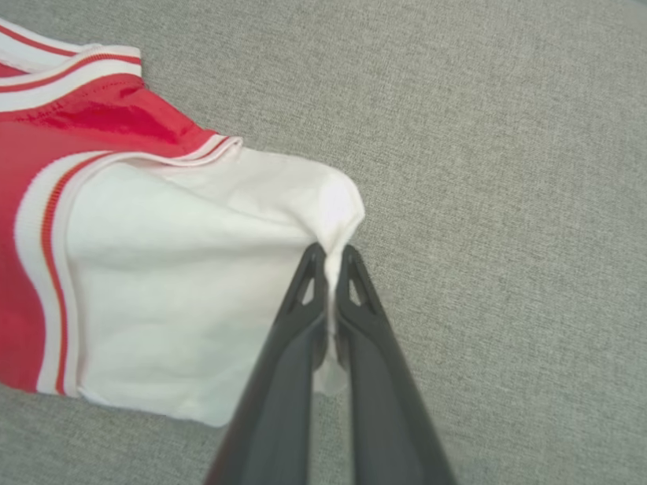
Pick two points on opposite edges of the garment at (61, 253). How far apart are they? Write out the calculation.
Real span ≈ 15.6 cm
Endpoints: (41, 392), (93, 45)
Apparent span = √((93 − 41)² + (392 − 45)²) = 351 px
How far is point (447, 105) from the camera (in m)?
0.201
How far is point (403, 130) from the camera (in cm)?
19.4
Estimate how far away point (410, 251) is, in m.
0.177
